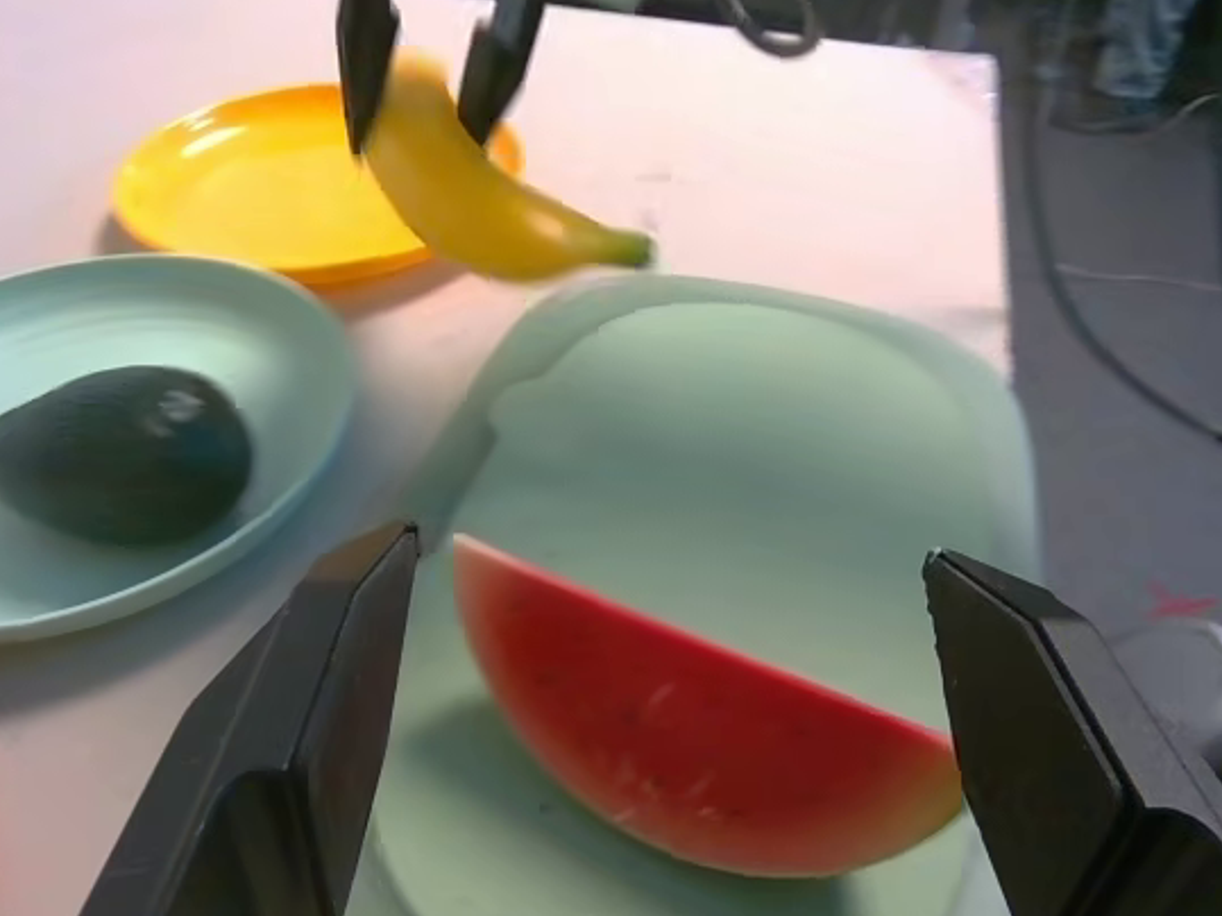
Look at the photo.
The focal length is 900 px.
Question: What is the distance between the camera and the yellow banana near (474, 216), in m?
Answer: Approx. 0.310 m.

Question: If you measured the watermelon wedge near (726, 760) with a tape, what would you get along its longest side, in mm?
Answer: Approx. 100 mm.

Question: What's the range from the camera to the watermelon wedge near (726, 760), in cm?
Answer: Approx. 18.1 cm.

